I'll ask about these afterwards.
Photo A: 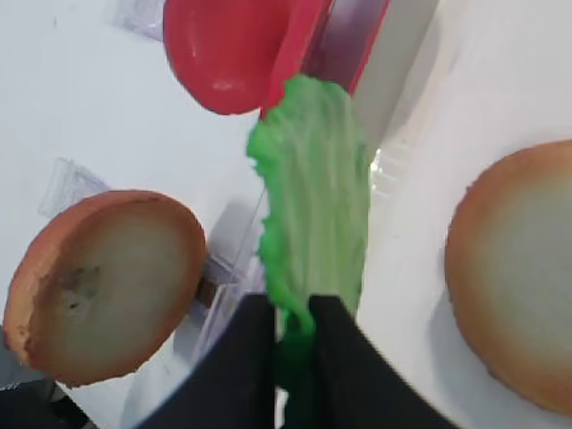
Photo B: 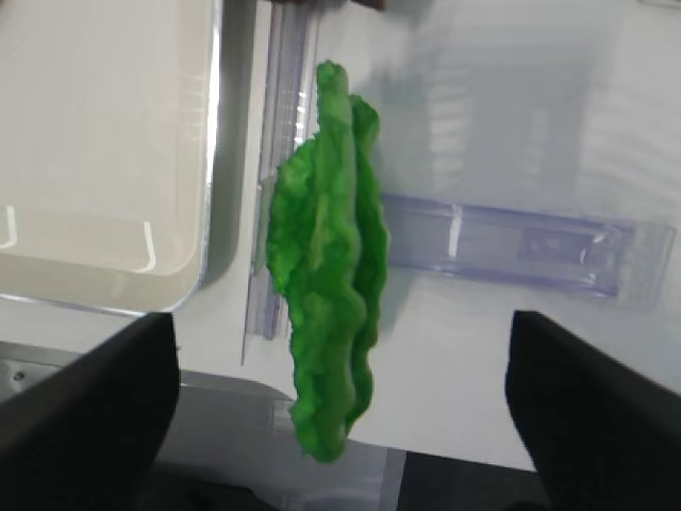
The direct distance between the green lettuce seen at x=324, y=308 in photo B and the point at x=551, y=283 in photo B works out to 16cm.
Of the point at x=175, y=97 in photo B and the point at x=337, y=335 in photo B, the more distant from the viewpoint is the point at x=175, y=97 in photo B.
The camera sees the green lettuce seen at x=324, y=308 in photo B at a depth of 12cm.
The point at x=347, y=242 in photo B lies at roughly 12cm from the camera.
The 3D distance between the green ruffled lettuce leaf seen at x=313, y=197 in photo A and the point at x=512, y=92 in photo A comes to 14cm.
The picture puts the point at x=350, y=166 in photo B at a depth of 13cm.
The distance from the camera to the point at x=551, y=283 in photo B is 24cm.
